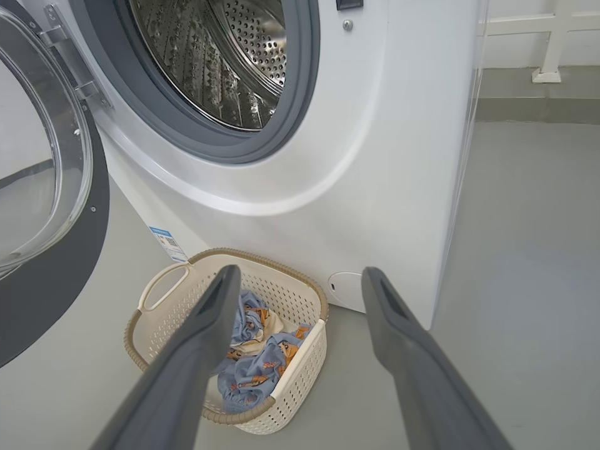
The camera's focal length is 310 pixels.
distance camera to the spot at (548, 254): 58.5 centimetres.
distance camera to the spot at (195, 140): 45.6 centimetres.
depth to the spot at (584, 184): 69.2 centimetres.
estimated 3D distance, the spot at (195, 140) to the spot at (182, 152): 4.3 centimetres.
